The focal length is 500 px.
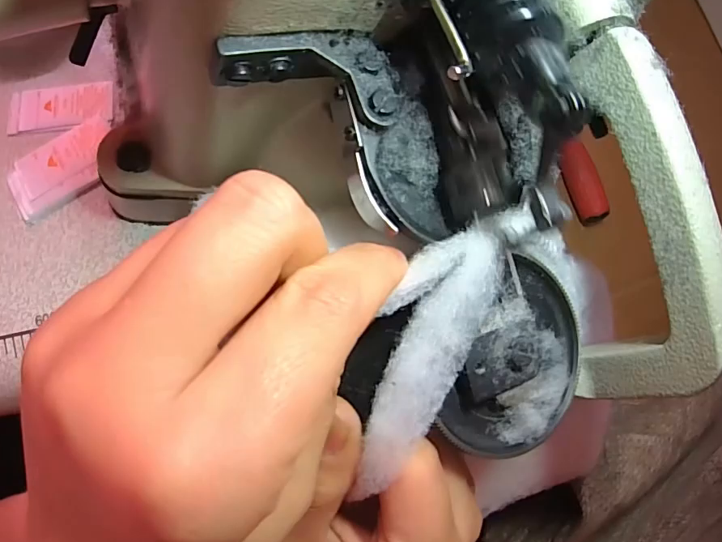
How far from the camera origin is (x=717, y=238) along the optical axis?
0.107 metres

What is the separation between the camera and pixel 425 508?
121mm

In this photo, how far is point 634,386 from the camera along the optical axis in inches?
5.28

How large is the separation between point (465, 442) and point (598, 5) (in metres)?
0.125

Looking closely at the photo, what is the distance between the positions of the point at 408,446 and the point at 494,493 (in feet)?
0.379

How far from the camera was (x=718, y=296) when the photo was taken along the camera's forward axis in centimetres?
10.5

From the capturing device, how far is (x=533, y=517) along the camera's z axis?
287mm

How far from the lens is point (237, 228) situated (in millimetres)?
80

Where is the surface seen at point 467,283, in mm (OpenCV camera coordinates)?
(27, 3, 123)

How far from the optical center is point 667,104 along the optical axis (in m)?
0.112

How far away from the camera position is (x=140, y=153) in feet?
0.632

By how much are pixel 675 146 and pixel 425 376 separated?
9.0cm

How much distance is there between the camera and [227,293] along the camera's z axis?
78 mm

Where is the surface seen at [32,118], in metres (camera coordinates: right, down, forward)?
(-0.180, -0.089, 0.225)

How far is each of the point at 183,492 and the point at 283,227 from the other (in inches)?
1.82

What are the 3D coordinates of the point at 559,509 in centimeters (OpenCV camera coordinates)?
(13.7, 15.2, 28.2)
